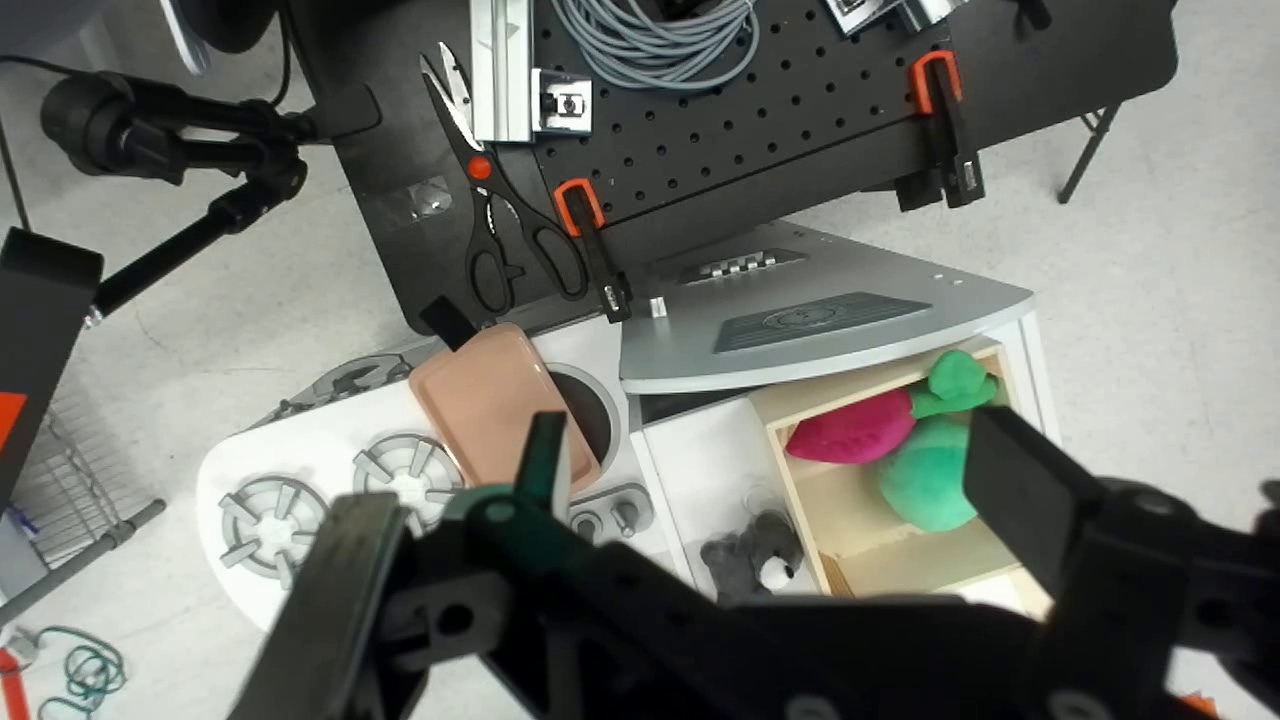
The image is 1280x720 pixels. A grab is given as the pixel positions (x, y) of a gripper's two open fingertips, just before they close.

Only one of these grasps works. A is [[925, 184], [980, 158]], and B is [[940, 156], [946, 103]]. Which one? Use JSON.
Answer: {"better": "A", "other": "too_narrow"}

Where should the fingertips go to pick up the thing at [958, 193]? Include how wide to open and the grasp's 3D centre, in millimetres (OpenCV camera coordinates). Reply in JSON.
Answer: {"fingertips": [[909, 141], [974, 115]], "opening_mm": 48, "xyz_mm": [215, -163, 518]}

